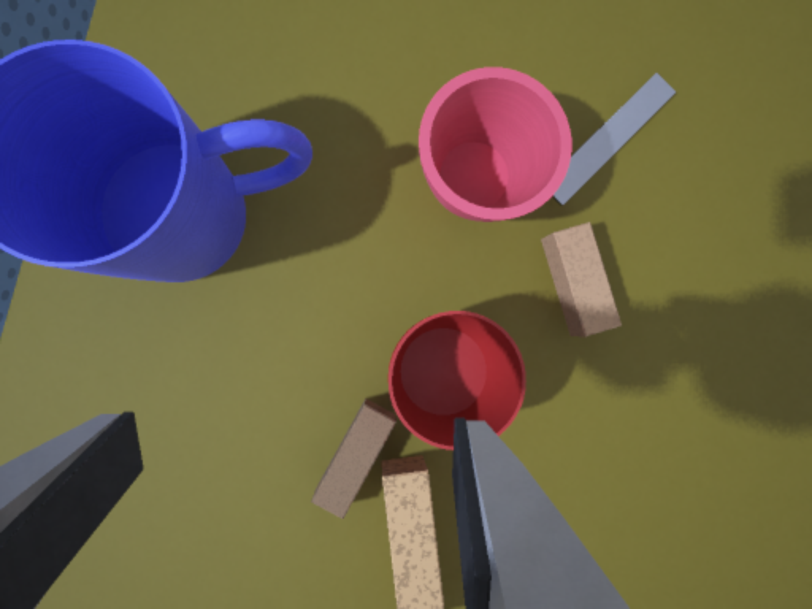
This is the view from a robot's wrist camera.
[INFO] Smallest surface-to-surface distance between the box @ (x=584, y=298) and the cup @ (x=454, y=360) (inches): 1.8
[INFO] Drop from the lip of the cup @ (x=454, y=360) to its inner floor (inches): 1.9
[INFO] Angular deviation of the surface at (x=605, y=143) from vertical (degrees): 90
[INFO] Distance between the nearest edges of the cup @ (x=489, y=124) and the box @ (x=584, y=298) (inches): 0.9
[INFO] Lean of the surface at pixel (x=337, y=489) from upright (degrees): 90
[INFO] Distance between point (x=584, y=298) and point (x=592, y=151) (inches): 3.4
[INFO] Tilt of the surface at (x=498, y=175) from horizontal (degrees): 2
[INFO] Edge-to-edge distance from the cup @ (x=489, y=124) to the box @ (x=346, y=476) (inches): 4.0
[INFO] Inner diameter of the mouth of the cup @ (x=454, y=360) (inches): 2.3
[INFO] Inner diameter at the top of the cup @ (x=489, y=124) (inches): 2.3
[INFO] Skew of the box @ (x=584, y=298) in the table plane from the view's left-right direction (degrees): 73
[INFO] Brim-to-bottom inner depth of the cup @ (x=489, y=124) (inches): 2.0
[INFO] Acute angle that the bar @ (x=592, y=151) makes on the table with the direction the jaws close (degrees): 46
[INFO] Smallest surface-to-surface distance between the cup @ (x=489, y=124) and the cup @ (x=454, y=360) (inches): 1.6
